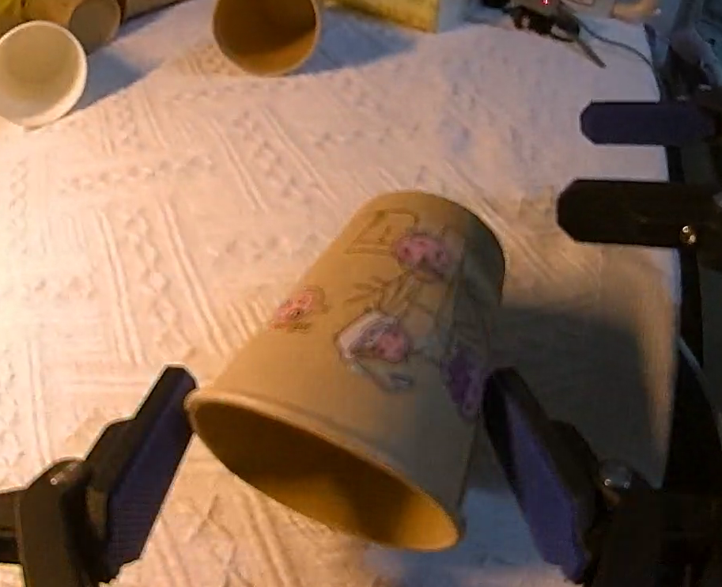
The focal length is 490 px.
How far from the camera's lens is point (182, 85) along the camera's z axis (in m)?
0.285

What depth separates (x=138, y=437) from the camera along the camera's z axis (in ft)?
0.283

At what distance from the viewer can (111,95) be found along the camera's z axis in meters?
0.279

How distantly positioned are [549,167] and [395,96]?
0.104 metres

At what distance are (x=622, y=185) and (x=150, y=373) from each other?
0.164 metres

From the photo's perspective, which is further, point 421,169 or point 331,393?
point 421,169

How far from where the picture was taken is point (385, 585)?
4.86 inches

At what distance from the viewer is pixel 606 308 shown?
19.1cm

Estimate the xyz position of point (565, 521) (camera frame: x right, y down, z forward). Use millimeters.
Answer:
(36, 40, 72)

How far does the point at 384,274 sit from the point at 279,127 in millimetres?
179

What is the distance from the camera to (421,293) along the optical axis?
107mm

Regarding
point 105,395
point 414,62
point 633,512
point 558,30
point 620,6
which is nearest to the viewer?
point 633,512

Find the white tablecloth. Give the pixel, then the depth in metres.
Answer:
(103, 257), 0.192 metres

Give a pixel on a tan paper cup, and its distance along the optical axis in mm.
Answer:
(372,360), 91 mm

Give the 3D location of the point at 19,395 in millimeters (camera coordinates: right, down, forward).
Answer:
(-128, 41, 147)

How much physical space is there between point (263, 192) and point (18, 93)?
0.635 ft

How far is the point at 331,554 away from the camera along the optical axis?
0.129 meters

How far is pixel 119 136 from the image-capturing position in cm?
24.8

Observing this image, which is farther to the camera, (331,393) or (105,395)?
(105,395)
